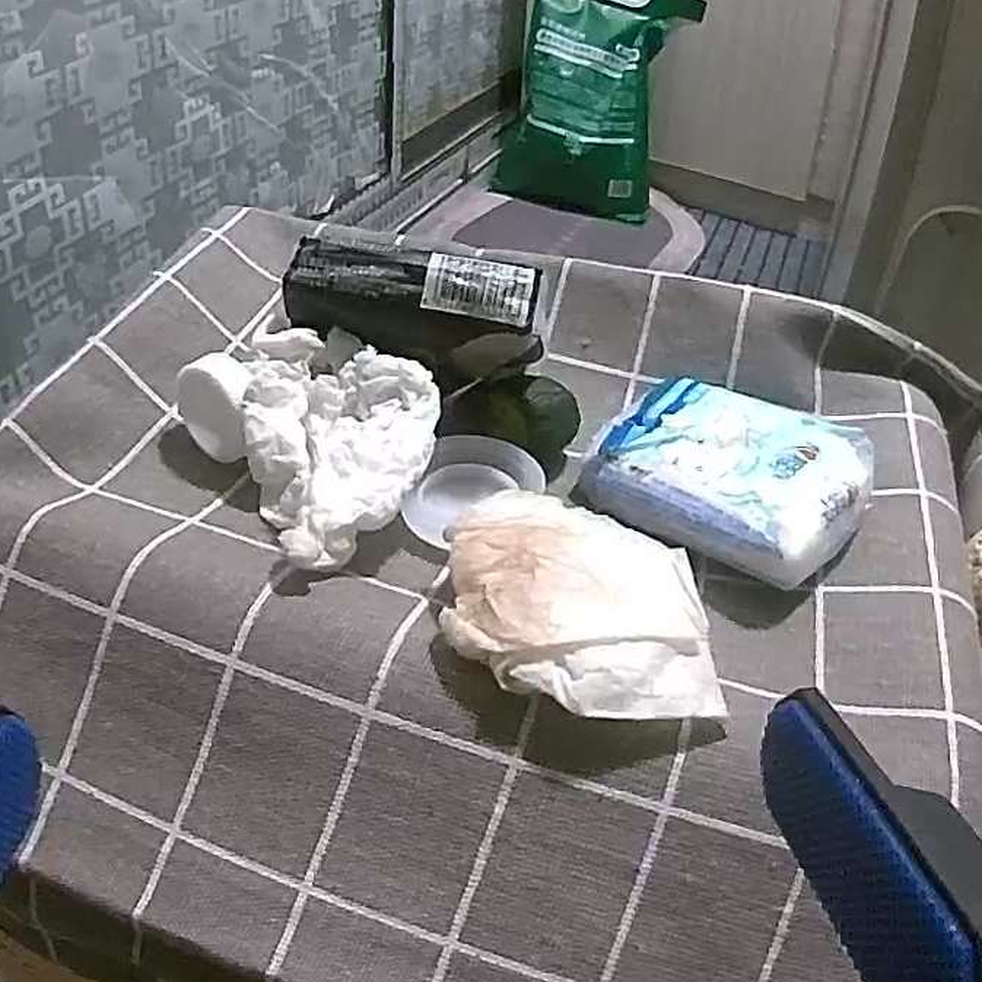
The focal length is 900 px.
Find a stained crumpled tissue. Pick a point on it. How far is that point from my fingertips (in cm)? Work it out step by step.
Where the fingertips would meet: at (403, 690), depth ≈ 12.9 cm
Stained crumpled tissue: at (575, 607), depth ≈ 17.9 cm
Forward = object depth - fingertip depth = 17.9 - 12.9 = 5.0 cm
Right of the fingertips ≈ 3.6 cm
Down from the fingertips ≈ -0.3 cm
Straight-line distance = sqrt(forward^2 + right^2 + down^2) = sqrt(5.0^2 + 3.6^2 + (-0.3)^2) = 6.2 cm
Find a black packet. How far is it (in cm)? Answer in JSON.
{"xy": [415, 294], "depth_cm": 24.9}
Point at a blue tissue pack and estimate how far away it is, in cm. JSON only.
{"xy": [736, 476], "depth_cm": 22.6}
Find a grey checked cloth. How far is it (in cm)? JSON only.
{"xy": [400, 804], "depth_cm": 17.5}
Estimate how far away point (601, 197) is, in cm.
140.2
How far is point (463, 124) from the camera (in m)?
1.448
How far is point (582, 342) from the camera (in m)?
0.301
